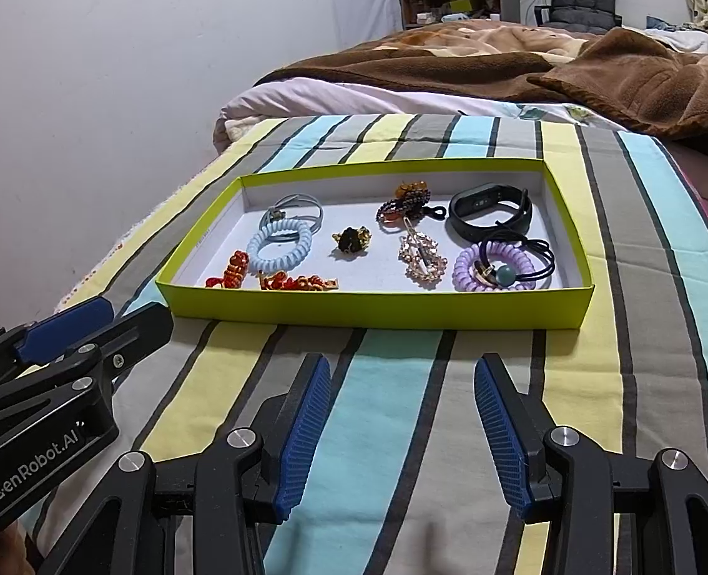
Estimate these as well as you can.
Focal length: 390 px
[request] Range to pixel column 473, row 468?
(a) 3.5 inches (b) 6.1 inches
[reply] (b)
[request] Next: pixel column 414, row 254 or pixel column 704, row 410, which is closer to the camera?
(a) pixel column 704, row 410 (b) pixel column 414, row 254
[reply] (a)
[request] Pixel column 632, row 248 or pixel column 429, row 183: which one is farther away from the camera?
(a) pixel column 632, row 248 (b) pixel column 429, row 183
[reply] (b)
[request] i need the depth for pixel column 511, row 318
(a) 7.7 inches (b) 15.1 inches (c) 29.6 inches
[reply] (a)
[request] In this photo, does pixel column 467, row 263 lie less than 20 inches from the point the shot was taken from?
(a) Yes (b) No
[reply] (a)
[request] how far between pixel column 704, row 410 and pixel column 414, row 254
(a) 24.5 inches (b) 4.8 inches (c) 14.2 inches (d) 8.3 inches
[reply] (d)
